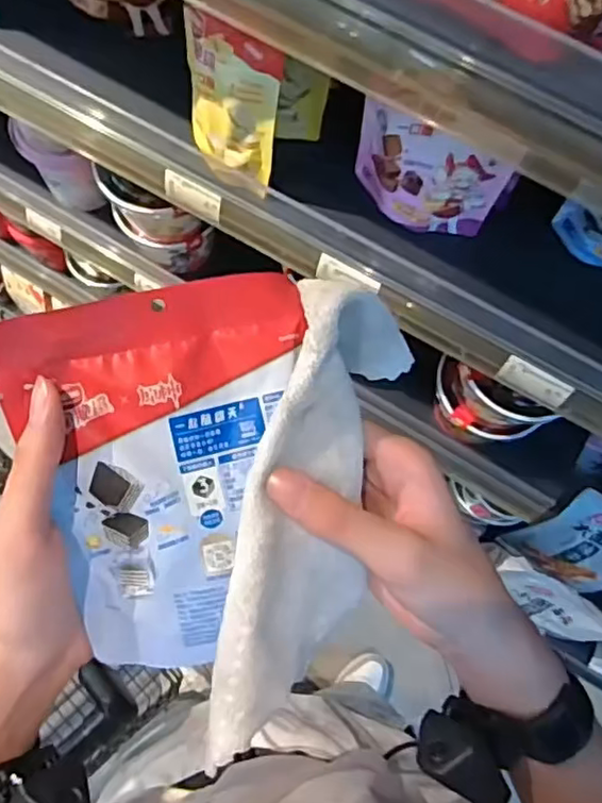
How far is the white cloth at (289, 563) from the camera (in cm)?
31.5
